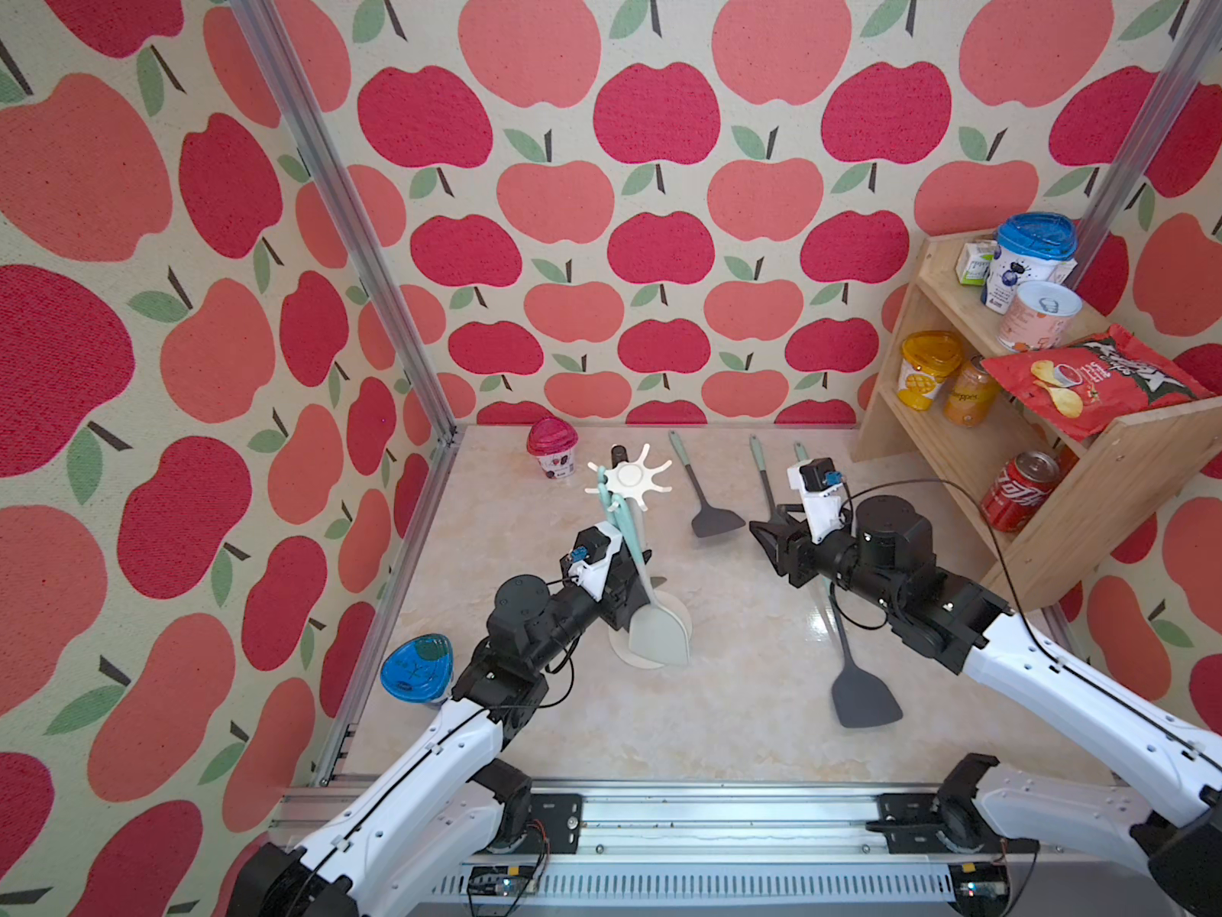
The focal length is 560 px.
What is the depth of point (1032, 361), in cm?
66.8
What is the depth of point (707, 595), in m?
0.98
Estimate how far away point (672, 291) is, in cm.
103.3
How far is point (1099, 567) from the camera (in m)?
0.90
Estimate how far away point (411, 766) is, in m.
0.50
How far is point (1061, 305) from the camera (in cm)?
68.6
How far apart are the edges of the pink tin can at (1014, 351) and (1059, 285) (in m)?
0.10
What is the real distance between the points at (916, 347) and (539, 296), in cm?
66.7
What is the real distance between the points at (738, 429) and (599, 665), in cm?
59.7
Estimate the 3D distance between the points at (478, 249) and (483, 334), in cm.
17.3
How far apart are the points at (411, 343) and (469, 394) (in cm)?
16.4
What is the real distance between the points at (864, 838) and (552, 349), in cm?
97.3
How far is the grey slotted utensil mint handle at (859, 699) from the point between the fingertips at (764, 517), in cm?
37.4
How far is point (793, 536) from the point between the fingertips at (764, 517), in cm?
8.9
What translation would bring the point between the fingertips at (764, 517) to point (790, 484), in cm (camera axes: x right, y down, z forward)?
1.6, -4.4, -9.1
